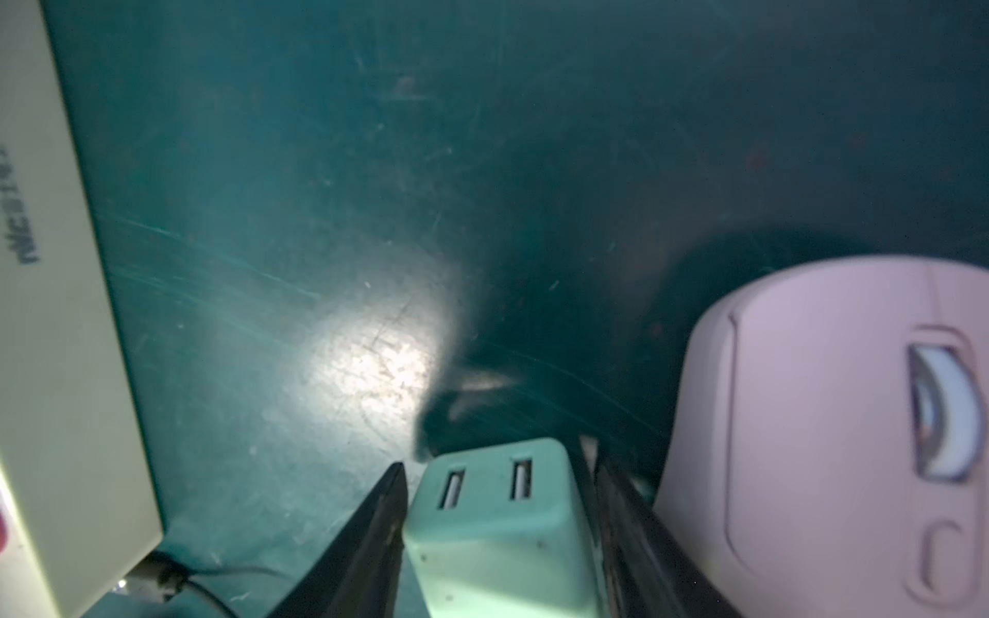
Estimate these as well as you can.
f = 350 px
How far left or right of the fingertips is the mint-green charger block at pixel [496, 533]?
0.5 cm left
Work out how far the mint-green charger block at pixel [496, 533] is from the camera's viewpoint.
approximately 7.0 cm
